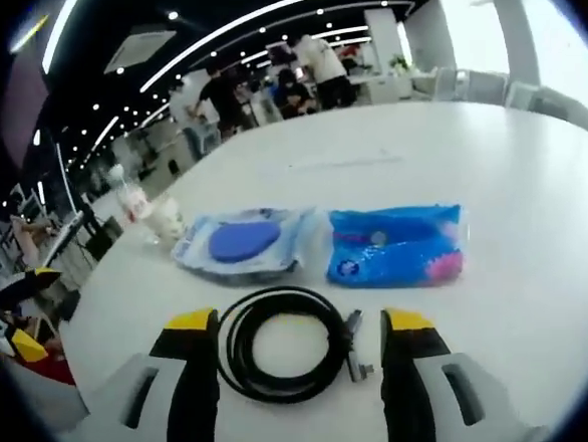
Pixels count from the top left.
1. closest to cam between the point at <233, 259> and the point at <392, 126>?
the point at <233, 259>
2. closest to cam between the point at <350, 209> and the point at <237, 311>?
the point at <237, 311>
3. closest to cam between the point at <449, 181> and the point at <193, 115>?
the point at <449, 181>
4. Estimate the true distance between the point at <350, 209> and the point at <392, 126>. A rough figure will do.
0.39 metres
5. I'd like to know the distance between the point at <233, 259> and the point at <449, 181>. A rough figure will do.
0.32 metres
